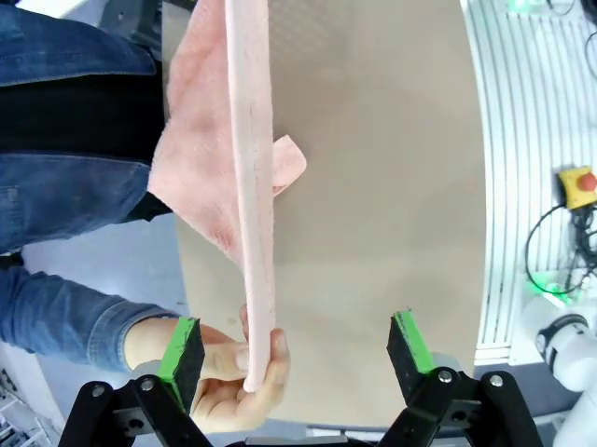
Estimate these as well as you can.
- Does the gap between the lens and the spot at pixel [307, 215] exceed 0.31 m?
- yes
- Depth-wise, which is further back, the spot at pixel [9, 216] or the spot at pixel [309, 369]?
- the spot at pixel [309, 369]
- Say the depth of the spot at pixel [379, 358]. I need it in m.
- 0.617 m
